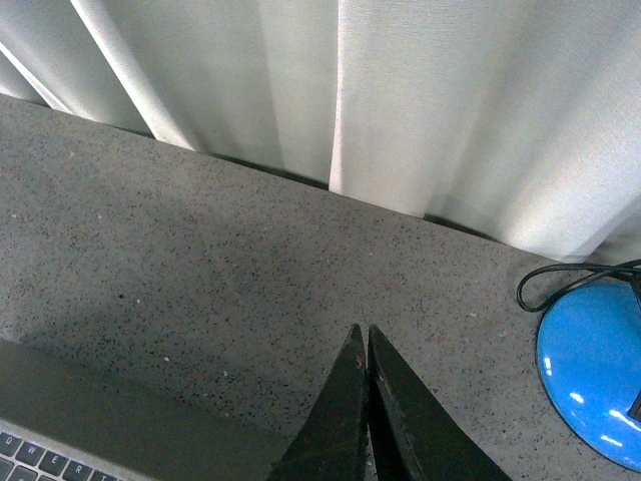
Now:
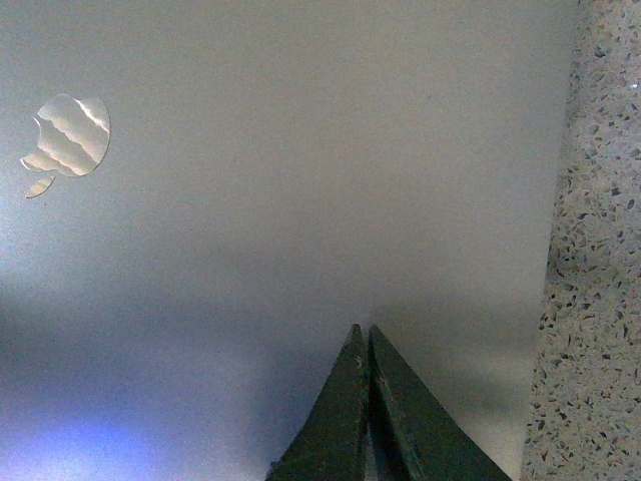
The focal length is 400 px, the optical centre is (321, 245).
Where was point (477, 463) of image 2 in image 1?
on the gripper
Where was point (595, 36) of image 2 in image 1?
out of view
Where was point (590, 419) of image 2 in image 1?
out of view
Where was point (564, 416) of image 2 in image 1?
out of view
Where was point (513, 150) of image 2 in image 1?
out of view
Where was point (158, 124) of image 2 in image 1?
out of view
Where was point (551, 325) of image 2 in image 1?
out of view
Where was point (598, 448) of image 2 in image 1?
out of view
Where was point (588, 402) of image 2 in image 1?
out of view
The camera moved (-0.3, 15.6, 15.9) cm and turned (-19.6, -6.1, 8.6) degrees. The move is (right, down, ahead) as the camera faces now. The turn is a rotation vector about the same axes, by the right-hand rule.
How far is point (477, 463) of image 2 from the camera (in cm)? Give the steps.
Match in image 1: it moves with the camera, so can't triangulate
Depth by eye ≈ 6.0 cm
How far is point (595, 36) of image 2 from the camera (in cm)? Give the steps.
Match in image 1: out of view, so can't triangulate
Depth by eye ≈ 13.7 cm
